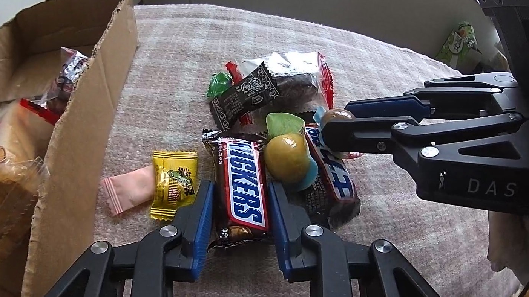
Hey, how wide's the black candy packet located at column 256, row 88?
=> Around 0.022 metres across.
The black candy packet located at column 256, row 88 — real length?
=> I'd put the black candy packet located at column 256, row 88 at 0.049 metres.
